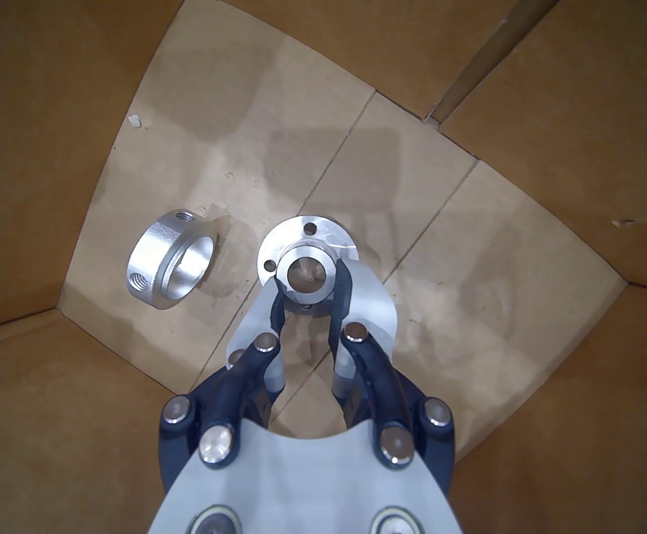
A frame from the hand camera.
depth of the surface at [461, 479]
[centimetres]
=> 15.2 centimetres.
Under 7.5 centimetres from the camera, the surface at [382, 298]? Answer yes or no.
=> No.
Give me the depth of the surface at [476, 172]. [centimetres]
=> 12.3 centimetres.
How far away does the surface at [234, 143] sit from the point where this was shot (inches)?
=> 5.2 inches.
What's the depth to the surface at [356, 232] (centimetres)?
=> 13.6 centimetres.
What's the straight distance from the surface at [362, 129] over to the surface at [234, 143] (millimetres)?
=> 69 millimetres.
